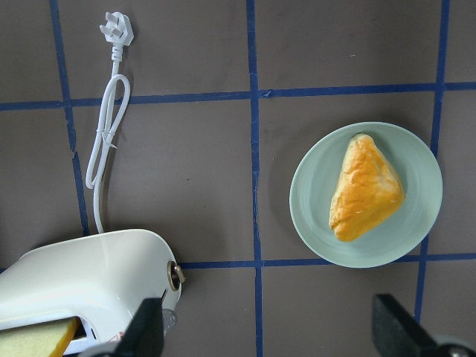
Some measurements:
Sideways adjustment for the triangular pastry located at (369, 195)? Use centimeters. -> Right: 15 cm
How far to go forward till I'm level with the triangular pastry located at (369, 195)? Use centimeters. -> 26 cm
